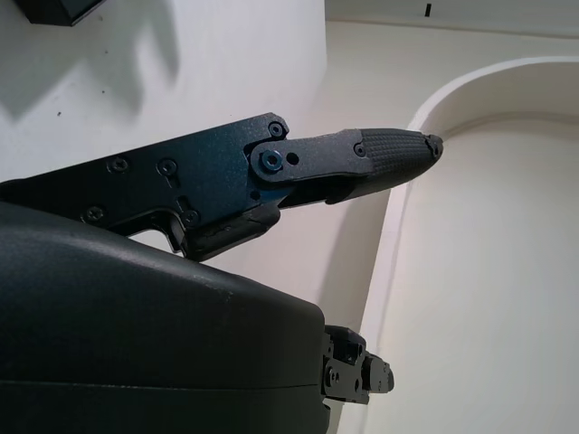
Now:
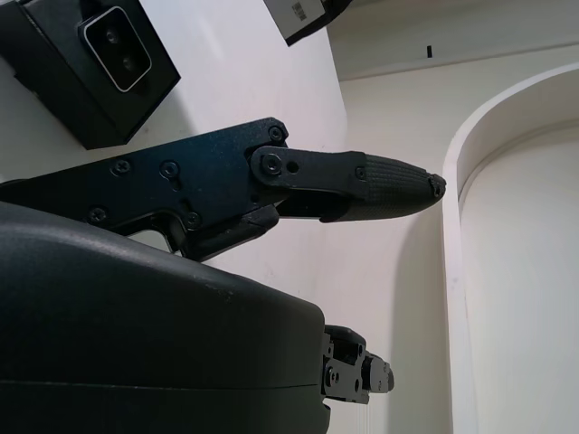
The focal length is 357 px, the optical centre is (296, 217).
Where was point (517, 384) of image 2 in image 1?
[418, 333]
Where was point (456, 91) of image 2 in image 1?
[441, 59]
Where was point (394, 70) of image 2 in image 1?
[389, 22]
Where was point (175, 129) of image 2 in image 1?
[132, 30]
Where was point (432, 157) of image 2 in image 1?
[398, 121]
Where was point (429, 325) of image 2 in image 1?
[359, 274]
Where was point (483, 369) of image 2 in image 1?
[395, 317]
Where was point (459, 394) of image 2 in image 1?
[365, 331]
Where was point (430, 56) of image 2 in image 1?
[427, 15]
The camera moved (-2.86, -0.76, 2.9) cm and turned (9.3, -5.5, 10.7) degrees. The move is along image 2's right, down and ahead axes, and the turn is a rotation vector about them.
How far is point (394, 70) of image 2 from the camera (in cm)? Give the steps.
Match in image 1: (389, 22)
Lens distortion: small
With the camera's turn undone = (389, 22) rotated by (-9.3, 5.5, -10.7) degrees = (387, 72)
Parallax in x = 387 - 394 = -7 px, too small to triangulate
Estimated depth ≈ 158.3 cm
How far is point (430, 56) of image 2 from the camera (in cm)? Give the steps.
Match in image 1: (427, 15)
Lens distortion: small
With the camera's turn undone = (427, 15) rotated by (-9.3, 5.5, -10.7) degrees = (422, 58)
Parallax in x = 422 - 430 = -8 px, too small to triangulate
Estimated depth ≈ 156.4 cm
